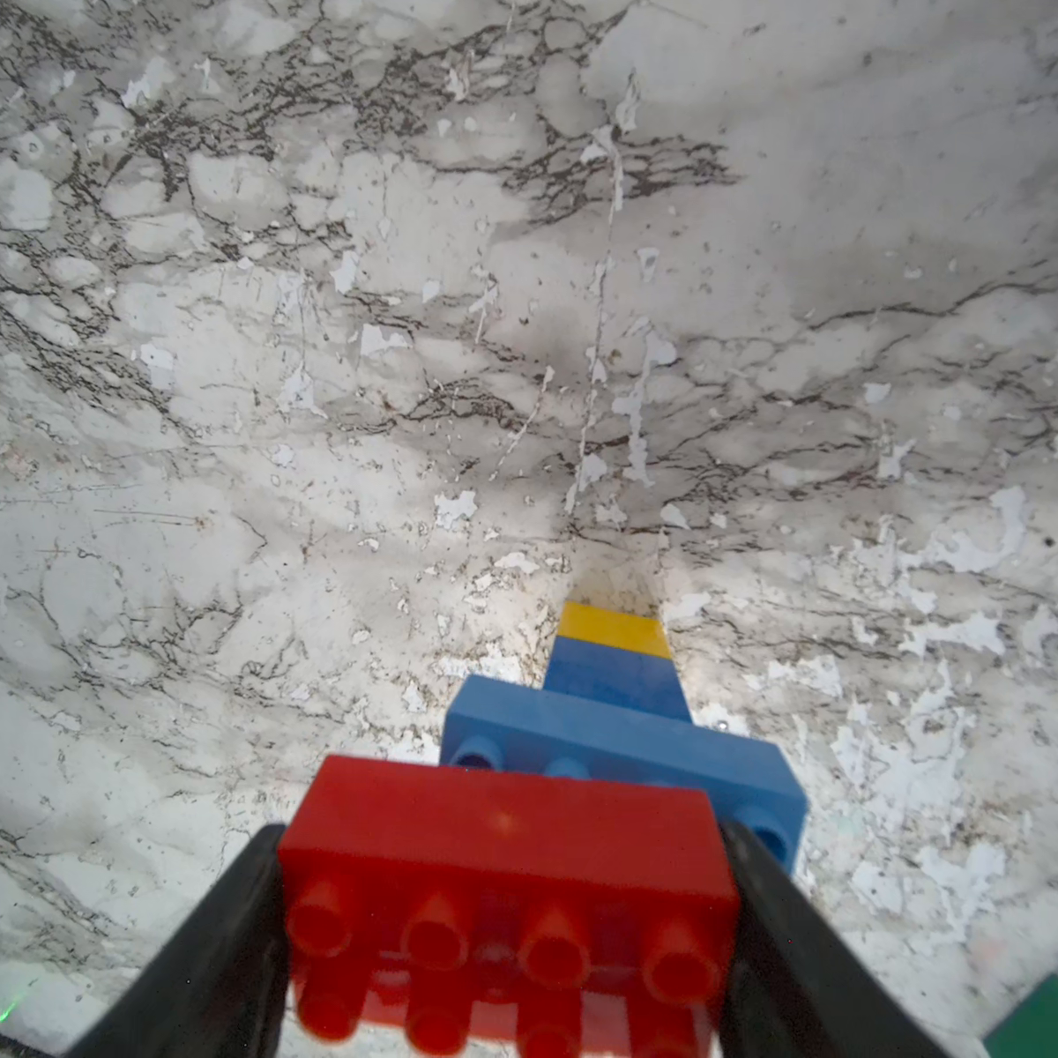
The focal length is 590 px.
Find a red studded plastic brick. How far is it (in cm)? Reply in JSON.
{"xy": [507, 897], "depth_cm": 7.1}
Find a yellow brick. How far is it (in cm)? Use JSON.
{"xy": [595, 626], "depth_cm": 18.2}
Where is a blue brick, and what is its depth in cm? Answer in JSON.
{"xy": [512, 729], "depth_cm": 10.4}
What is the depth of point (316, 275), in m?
0.207
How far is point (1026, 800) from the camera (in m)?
0.178
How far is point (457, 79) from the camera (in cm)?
18.9
